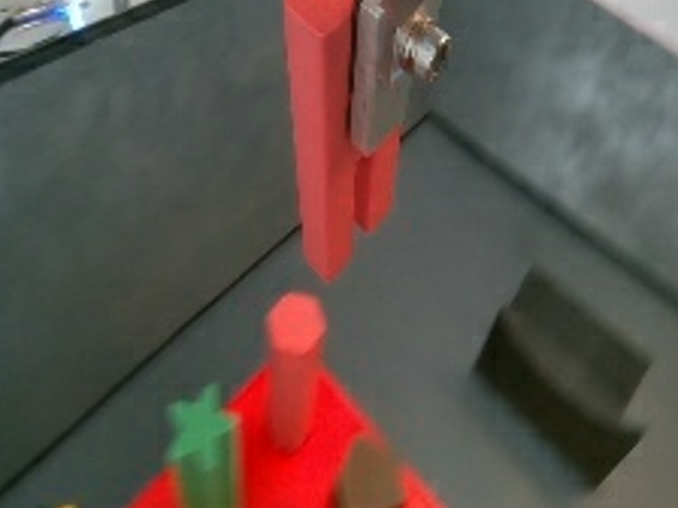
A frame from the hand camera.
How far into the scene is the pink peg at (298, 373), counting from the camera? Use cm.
Maybe 28.4 cm.

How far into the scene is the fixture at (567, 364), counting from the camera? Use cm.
Maybe 45.4 cm.

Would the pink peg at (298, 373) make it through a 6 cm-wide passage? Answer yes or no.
Yes.

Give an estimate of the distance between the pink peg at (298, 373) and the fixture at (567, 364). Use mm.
The distance is about 308 mm.

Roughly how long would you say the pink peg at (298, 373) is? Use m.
I make the pink peg at (298, 373) about 0.095 m.

